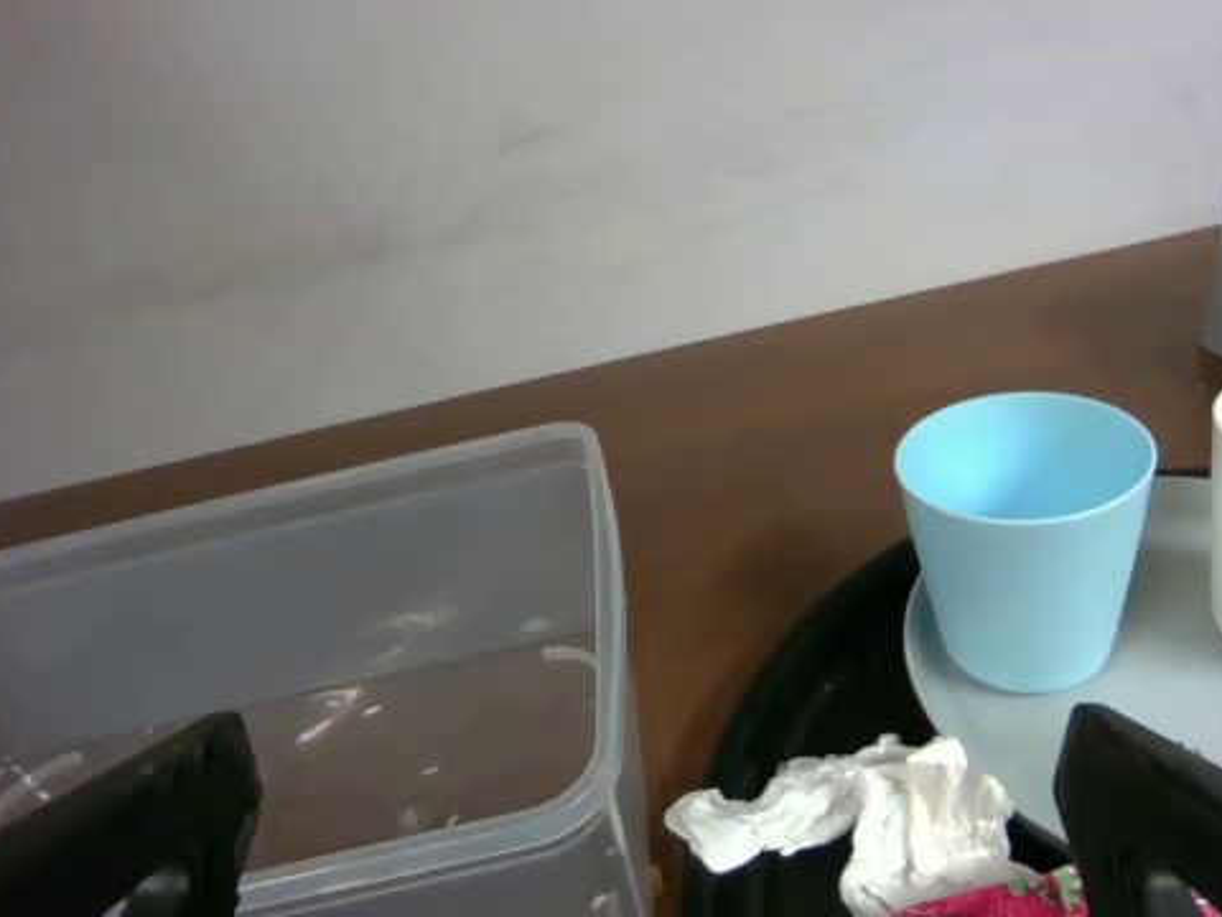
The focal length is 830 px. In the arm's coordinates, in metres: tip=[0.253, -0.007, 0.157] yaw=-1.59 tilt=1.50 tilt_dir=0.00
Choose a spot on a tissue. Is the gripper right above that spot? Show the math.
Tissue: pixel (866, 811)
Spot straight below the gripper: below the picture
Gap right in the picture ≈ 0.032 m
Gap up in the picture ≈ 0.094 m
Picture right, in the arm's axes = (cos(yaw), sin(yaw)) = (cos(-1.59), sin(-1.59)) = (-0.019, -1.000)
Picture up, in the arm's axes = (-sin(yaw), cos(yaw)) = (1.000, -0.019)
Move = gap right × picture right + gap up × picture up = 0.032 × (-0.019, -1.000) + 0.094 × (1.000, -0.019) = (0.093, -0.034) m
Target = tip + move = (0.253, -0.007) + (0.093, -0.034) = (0.346, -0.041) m
Distance to move = √(0.093² + (-0.034)²) = 0.099 m
Lined up (within 0.02 m)? 0.099 ≥ 0.02, so no
